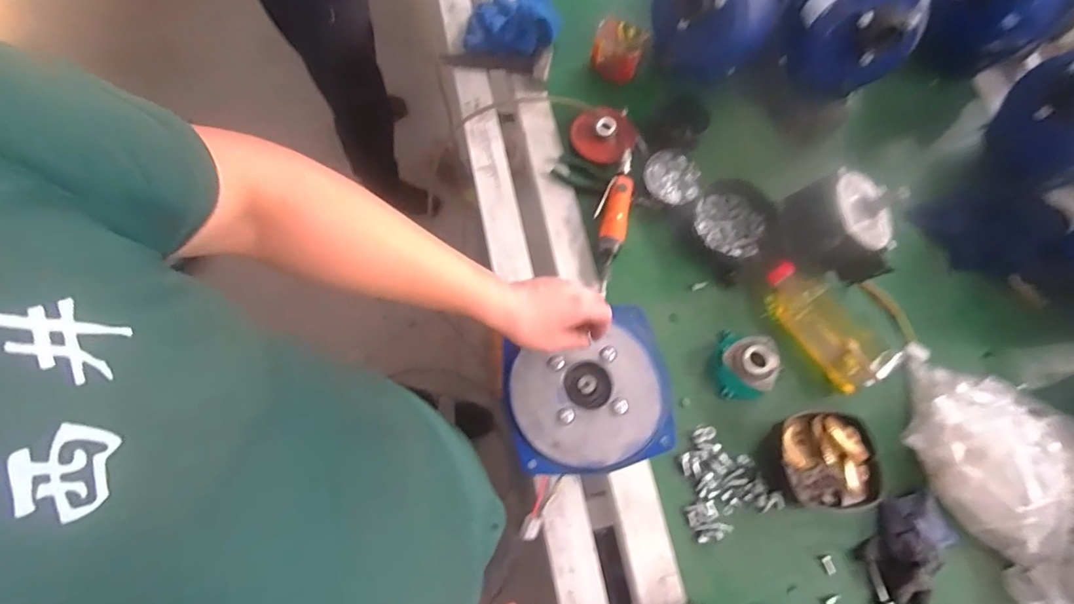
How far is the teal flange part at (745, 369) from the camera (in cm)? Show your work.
Endpoints: (709, 364), (781, 364)
True span ≈ 11.0 cm
Span in pixels = 781 - 709 = 72 px
Focal length ≈ 510 px
Depth = focal length · true span / span in pixels = 510 · 11.0 / 72 = 77.9 cm
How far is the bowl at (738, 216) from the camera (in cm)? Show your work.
Endpoints: (733, 178), (733, 263)
True span ≈ 14.0 cm
Span in pixels = 263 - 178 = 85 px
Depth = focal length · true span / span in pixels = 510 · 14.0 / 85 = 84.0 cm
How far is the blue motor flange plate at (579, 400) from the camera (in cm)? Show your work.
Endpoints: (510, 421), (667, 372)
True span ≈ 20.0 cm
Span in pixels = √((667 - 510)² + (421 - 372)²) = 164 px
Depth = focal length · true span / span in pixels = 510 · 20.0 / 164 = 62.2 cm
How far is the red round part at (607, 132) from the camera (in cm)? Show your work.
Endpoints: (568, 135), (638, 135)
True span ≈ 12.5 cm
Span in pixels = 638 - 568 = 70 px
Depth = focal length · true span / span in pixels = 510 · 12.5 / 70 = 91.1 cm
